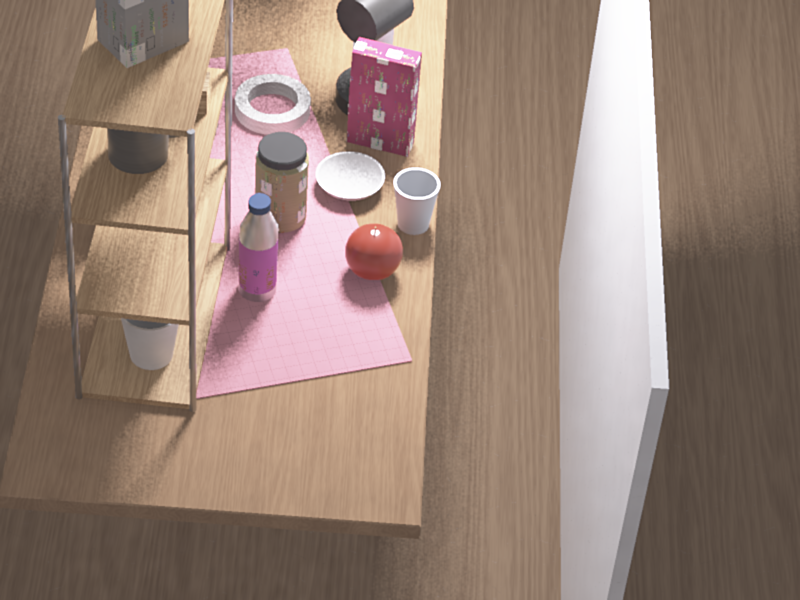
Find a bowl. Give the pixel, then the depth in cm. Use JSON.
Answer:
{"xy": [350, 175], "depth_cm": 324.7}

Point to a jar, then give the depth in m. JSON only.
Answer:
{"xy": [283, 178], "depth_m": 3.077}

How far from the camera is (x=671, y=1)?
461.0cm

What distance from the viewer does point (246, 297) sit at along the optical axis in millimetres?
3060

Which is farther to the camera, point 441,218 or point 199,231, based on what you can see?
point 441,218

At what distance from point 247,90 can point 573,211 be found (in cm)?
73.3

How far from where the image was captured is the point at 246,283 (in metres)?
3.040

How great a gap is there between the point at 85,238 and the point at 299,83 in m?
0.439

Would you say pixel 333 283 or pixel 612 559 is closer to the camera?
pixel 612 559

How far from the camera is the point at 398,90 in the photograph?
3208mm

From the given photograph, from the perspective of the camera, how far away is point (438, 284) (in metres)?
3.985

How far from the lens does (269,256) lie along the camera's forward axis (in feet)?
9.859

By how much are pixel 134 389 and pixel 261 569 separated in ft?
2.235

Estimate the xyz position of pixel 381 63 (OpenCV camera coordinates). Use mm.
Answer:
(-27, -339, 3183)

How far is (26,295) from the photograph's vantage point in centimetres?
390.3

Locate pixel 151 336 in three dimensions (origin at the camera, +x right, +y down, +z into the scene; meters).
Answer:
(-0.323, 0.047, 2.886)

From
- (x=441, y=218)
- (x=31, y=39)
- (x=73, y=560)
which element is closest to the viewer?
(x=73, y=560)

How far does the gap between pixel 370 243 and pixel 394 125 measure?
272 millimetres

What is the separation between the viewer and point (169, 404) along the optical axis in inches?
114.65
